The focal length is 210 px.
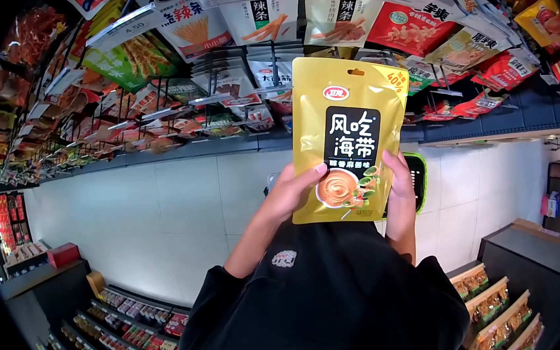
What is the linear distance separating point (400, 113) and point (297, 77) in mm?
162

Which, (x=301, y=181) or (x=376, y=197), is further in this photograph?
(x=376, y=197)

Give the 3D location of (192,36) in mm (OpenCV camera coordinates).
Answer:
(-177, -273, 311)

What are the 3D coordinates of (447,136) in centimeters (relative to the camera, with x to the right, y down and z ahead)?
(106.0, -24.1, 96.1)

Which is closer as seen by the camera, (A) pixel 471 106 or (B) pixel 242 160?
(A) pixel 471 106

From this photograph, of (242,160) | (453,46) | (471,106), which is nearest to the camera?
(453,46)

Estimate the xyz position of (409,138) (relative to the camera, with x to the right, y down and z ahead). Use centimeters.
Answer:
(101.2, -28.3, 136.1)

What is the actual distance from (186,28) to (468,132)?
1.322m

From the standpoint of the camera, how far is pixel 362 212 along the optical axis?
33.7 centimetres

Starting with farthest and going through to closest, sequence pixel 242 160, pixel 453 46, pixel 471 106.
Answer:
pixel 242 160 → pixel 471 106 → pixel 453 46

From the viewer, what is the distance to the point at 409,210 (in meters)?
0.321

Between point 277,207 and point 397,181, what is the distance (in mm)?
194

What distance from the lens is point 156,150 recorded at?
1.120 meters

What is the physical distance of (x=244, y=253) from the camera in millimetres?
353

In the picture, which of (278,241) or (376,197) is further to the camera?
(278,241)

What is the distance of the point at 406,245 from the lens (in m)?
0.340

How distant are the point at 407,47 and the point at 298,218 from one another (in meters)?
0.467

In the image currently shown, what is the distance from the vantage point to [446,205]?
1.358 meters

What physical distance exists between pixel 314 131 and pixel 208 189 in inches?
48.47

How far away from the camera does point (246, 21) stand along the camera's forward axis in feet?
0.900

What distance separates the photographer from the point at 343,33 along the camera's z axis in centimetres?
32.5

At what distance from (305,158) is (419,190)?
106.5 cm

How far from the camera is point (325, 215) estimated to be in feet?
1.120
